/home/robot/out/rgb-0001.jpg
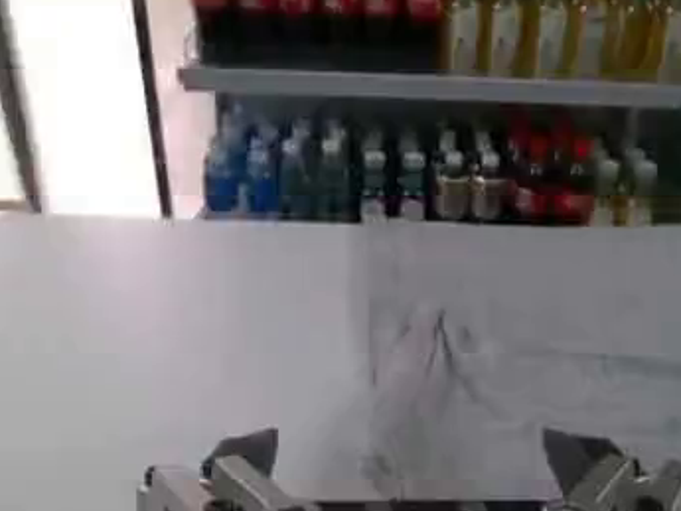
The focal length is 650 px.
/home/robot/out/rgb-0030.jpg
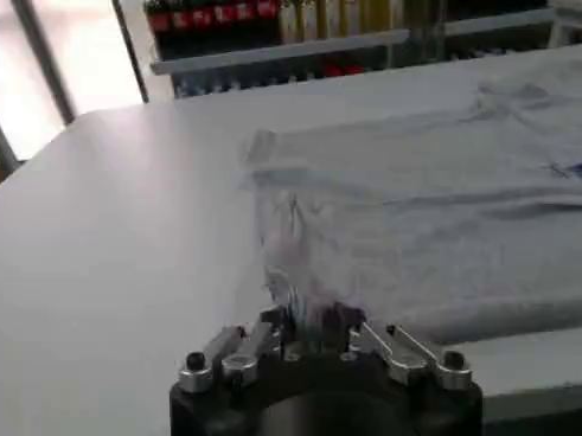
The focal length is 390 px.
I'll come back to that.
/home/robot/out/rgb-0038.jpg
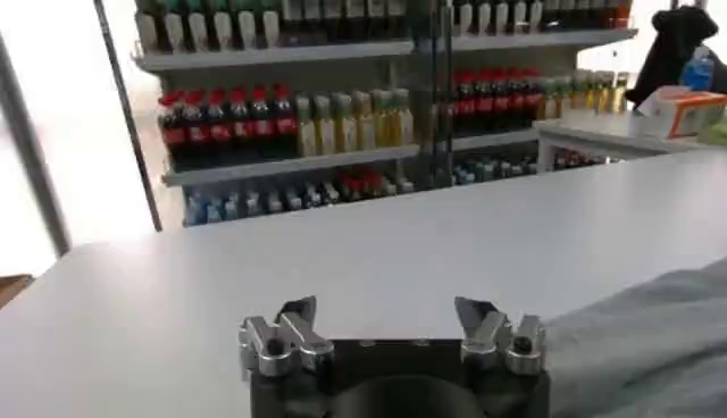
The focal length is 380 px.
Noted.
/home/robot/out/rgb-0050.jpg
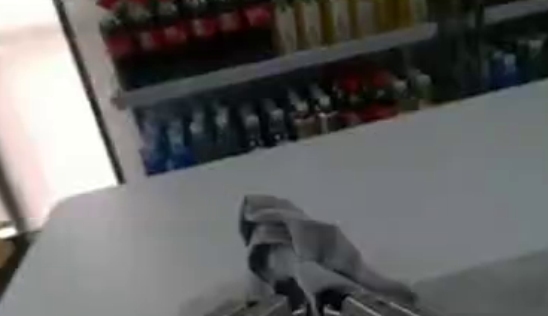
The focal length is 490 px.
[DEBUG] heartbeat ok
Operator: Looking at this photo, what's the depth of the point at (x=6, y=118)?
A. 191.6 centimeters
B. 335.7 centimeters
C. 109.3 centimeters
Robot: A
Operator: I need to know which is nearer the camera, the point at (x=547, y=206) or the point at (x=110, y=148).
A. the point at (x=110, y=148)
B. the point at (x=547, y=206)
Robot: B
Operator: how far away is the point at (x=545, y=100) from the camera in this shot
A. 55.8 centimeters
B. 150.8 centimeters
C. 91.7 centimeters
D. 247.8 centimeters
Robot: A
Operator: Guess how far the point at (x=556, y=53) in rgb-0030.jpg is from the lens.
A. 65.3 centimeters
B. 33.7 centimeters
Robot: A
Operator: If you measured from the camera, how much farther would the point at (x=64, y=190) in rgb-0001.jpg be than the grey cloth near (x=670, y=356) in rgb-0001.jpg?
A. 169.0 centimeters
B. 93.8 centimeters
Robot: A
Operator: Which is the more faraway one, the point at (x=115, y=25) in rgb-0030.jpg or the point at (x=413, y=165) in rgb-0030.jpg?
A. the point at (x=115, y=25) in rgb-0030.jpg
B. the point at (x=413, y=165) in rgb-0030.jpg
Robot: A
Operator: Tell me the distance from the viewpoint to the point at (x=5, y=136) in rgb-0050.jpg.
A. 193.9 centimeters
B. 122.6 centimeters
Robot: A
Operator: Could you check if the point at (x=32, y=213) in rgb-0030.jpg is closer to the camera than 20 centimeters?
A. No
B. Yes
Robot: A
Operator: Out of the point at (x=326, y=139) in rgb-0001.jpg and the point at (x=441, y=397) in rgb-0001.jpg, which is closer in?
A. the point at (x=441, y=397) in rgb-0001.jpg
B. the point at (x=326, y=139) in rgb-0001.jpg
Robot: A
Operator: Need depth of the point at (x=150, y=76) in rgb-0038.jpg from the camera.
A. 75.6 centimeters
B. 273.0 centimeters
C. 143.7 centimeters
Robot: C
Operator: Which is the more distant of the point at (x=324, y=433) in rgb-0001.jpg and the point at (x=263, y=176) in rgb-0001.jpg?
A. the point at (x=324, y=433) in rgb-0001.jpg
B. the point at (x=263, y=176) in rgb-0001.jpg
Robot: B
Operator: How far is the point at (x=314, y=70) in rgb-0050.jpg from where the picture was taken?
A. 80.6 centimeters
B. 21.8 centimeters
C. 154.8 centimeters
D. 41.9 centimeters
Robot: C
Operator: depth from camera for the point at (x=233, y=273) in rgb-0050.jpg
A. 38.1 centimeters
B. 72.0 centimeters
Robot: A
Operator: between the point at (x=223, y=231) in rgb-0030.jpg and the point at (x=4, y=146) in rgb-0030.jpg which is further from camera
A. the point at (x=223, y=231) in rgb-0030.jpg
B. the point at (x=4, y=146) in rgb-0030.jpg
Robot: B
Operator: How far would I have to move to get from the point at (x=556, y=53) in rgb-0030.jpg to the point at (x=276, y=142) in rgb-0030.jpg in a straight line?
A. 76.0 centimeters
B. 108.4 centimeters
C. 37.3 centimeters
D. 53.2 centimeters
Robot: D
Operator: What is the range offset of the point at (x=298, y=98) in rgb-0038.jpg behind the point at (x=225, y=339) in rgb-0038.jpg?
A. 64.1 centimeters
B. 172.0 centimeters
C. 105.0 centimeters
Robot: C
